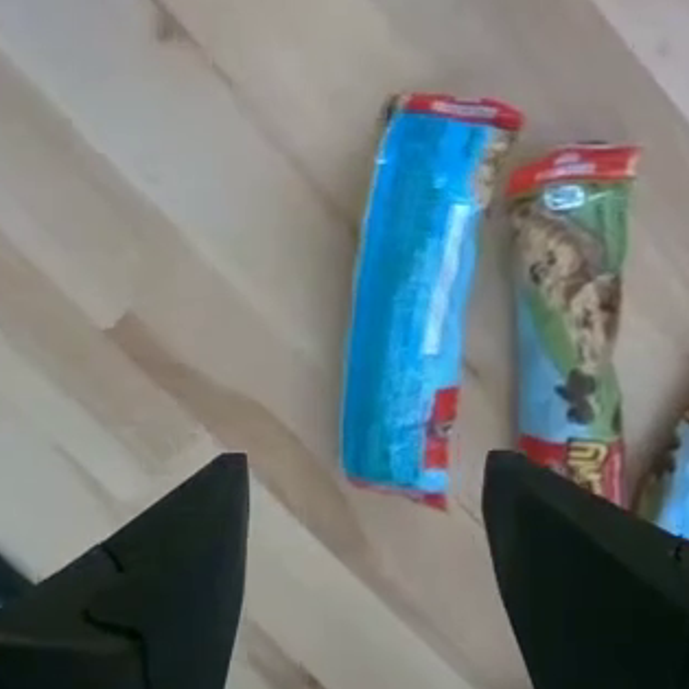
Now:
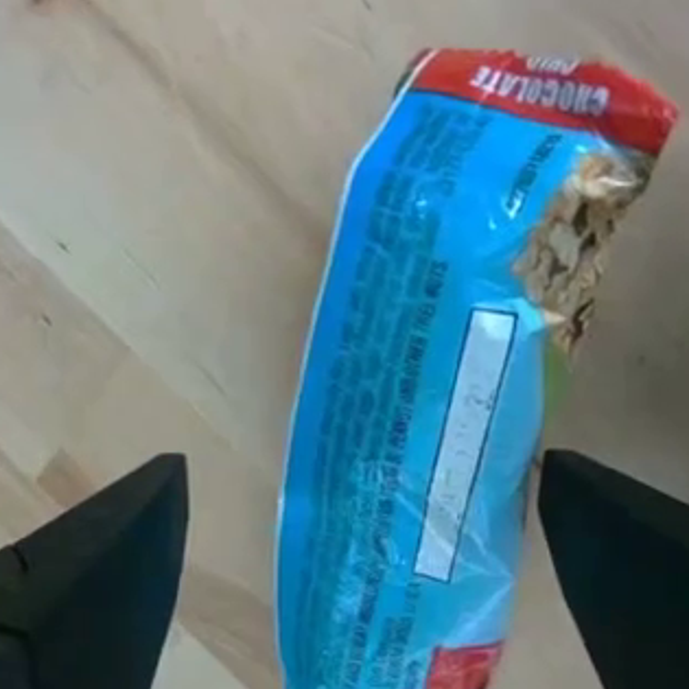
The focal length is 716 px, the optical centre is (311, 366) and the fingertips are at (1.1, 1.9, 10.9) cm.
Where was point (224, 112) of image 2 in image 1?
[272, 116]
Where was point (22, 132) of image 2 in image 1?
[140, 111]
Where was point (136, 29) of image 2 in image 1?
[225, 64]
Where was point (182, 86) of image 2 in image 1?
[249, 100]
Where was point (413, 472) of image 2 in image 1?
[426, 284]
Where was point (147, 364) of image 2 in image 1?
[205, 256]
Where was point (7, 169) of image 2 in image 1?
[125, 132]
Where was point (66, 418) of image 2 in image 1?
[139, 291]
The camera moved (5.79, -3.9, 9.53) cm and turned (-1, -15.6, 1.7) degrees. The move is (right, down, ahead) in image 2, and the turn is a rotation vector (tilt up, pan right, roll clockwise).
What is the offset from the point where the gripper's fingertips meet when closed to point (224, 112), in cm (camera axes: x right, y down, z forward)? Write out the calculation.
In image 1: (272, 116)
Lens distortion: small
Without the rotation = (272, 116) rotated by (1, 15.6, -1.7) degrees = (462, 95)
Disparity in x = 462 − 224 = 238 px
Pixels from centre = 462 − 311 = 151 px
Depth = (focal length × move right − pixels from centre × move ahead) / disparity = (716 × 5.79 − 151 × 9.53) / 238 = (4145.64 − 1439.03) / 238 = 2706.61 / 238 = 11.4 cm
Right of the camera = (x − centre x) × depth / focal length = (224 − 311) × 11.4 / 716 = -1.4 cm
Down from the camera = (y − centre y) × depth / focal length = (112 − 366) × 11.4 / 716 = -4.0 cm
Offset = (right, down, depth) − fingertips = (-1.4, -4.0, 11.4) − (1.1, 1.9, 10.9) = (-2.5, -5.9, 0.5) cm
Between the fingers? no
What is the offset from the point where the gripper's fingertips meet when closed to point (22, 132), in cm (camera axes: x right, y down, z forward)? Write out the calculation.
In image 1: (140, 111)
Lens distortion: small
Without the rotation = (140, 111) rotated by (1, 15.6, -1.7) degrees = (330, 106)
Disparity in x = 330 − 22 = 308 px
Pixels from centre = 330 − 311 = 19 px
Depth = (focal length × move right − pixels from centre × move ahead) / disparity = (716 × 5.79 − 19 × 9.53) / 308 = (4145.64 − 181.07) / 308 = 3964.57 / 308 = 12.9 cm
Right of the camera = (x − centre x) × depth / focal length = (22 − 311) × 12.9 / 716 = -5.2 cm
Down from the camera = (y − centre y) × depth / focal length = (132 − 366) × 12.9 / 716 = -4.2 cm
Offset = (right, down, depth) − fingertips = (-5.2, -4.2, 12.9) − (1.1, 1.9, 10.9) = (-6.3, -6.1, 2.0) cm
Between the fingers? no
